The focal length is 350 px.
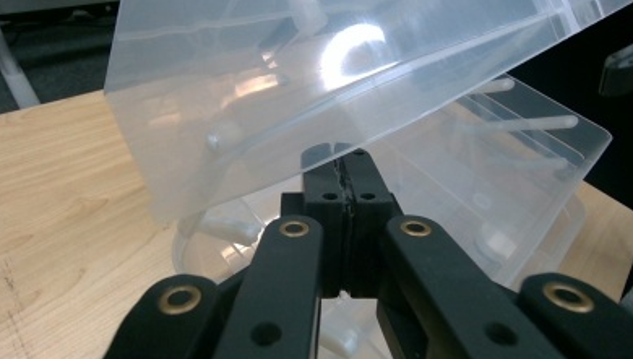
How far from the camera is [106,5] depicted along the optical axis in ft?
5.93

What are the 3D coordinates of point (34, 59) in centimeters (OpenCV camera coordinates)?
(-122.3, -52.2, 148.3)

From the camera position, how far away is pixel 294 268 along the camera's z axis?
6.4 cm

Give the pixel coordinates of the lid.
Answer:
(288, 82)

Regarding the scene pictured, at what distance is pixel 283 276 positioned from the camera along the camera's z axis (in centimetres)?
6.2

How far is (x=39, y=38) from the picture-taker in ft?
5.22

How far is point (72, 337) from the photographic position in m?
0.26

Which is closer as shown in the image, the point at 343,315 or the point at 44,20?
the point at 343,315

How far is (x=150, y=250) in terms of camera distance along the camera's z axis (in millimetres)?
316

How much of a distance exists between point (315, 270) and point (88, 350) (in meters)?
0.28

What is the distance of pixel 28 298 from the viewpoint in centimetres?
26.9

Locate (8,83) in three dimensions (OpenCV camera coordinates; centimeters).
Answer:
(-117.7, -36.7, 130.5)

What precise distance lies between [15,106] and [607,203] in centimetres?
174.0

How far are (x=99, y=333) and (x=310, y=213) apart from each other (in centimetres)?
26.5

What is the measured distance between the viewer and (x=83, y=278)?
0.29 m

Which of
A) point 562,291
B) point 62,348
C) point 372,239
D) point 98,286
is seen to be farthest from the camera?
point 98,286

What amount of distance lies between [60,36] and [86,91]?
47.5 centimetres

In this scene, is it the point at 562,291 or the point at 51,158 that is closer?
the point at 562,291
